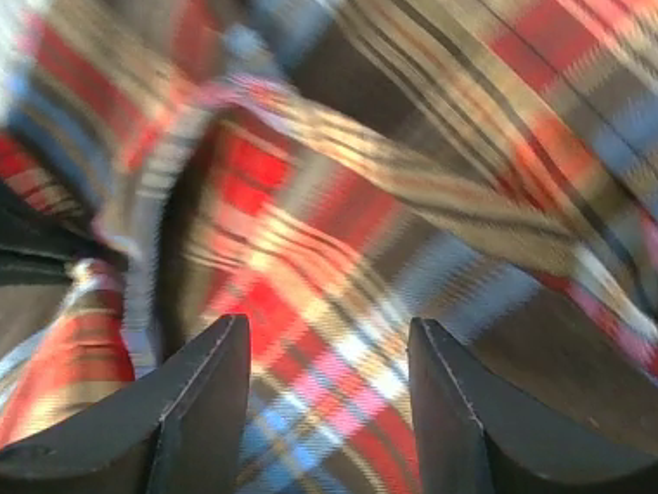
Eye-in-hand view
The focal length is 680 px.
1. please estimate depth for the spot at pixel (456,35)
It's roughly 16.4 cm from the lens.
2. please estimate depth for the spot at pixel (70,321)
It's roughly 21.7 cm from the lens.
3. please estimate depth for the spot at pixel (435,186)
It's roughly 15.3 cm from the lens.
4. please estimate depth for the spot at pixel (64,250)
It's roughly 22.6 cm from the lens.
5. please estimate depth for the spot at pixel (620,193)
It's roughly 14.5 cm from the lens.
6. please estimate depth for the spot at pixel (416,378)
It's roughly 13.2 cm from the lens.
